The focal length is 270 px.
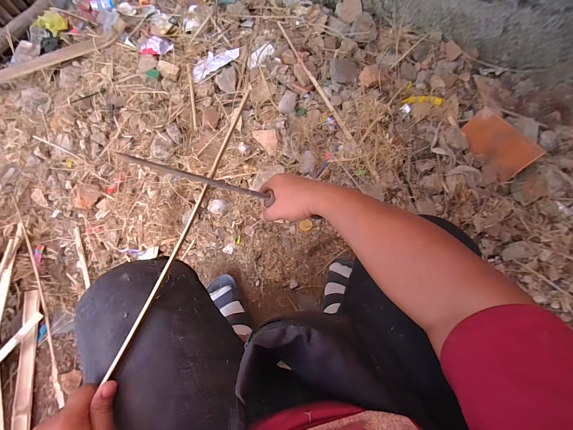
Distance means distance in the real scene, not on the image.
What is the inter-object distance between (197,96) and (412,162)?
2.333ft

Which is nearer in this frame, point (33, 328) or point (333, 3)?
point (33, 328)

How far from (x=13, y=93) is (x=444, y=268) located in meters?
1.354

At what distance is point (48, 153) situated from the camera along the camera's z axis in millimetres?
867

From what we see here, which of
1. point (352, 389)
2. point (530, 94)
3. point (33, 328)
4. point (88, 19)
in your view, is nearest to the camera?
point (352, 389)

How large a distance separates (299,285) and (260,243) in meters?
0.163

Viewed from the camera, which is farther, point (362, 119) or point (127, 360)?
point (362, 119)

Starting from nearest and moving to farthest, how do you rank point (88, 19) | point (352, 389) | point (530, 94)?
1. point (352, 389)
2. point (530, 94)
3. point (88, 19)

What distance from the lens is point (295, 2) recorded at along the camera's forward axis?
1.019 metres

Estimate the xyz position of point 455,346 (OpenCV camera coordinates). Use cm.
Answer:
(15.2, 11.8, 24.6)

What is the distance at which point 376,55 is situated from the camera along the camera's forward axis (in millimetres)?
985

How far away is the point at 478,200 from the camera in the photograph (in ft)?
2.585

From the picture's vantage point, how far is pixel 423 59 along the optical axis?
0.946 metres

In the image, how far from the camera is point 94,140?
0.869 metres

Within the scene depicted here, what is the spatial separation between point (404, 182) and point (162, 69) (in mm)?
875

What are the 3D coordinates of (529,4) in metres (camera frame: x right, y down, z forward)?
(0.748, -0.649, 0.840)

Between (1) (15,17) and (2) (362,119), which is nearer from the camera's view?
(2) (362,119)

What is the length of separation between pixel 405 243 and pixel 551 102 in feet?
3.655

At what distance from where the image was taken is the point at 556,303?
0.752 meters

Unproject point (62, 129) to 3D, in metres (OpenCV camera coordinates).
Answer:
(-0.719, -0.274, 0.877)

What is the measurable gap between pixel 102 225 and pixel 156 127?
13.47 inches

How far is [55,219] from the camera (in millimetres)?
817

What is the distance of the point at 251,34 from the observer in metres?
0.991
